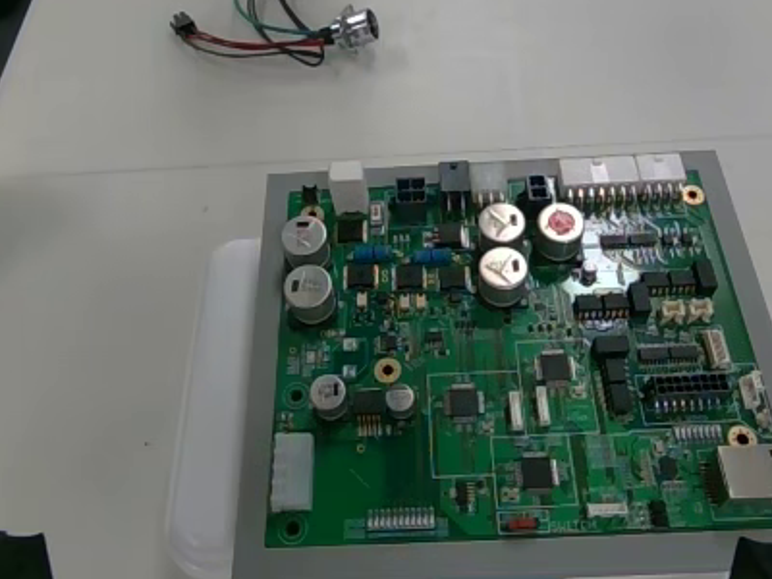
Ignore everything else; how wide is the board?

About 17cm

